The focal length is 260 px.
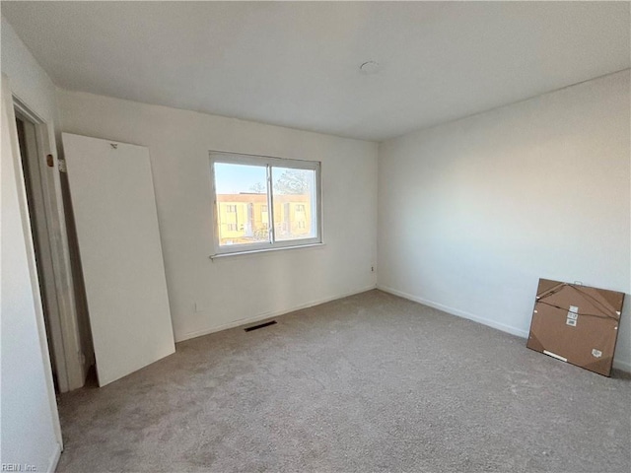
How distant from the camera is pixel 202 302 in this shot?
285 centimetres

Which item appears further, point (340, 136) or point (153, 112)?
point (340, 136)

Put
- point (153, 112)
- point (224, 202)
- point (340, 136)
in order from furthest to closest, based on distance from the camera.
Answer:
point (340, 136), point (224, 202), point (153, 112)

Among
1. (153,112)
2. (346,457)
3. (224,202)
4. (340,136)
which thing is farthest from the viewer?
(340,136)

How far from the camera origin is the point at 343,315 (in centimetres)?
334

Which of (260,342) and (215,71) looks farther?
(260,342)

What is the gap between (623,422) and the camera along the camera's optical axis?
1.63 metres

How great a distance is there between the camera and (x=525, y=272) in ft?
8.80

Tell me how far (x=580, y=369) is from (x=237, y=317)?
3.26 meters

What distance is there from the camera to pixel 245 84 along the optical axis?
6.81 ft

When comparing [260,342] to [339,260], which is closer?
[260,342]

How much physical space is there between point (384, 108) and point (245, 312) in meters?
2.73

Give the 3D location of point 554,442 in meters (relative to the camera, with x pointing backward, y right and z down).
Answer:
(-1.50, 1.37, 1.18)

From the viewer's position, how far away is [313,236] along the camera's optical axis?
3.72 meters

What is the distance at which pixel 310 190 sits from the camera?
3.66m

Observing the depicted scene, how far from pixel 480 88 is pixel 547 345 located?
2.39 meters

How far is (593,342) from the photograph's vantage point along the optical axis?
2201 millimetres

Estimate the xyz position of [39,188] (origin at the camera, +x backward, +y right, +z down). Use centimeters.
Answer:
(-183, -192, -33)

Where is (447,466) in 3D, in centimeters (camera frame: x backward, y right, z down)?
(-137, 69, 120)

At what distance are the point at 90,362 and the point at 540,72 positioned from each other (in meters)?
4.37

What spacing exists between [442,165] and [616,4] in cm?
202

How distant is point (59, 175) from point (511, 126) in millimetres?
4019

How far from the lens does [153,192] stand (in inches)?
95.7
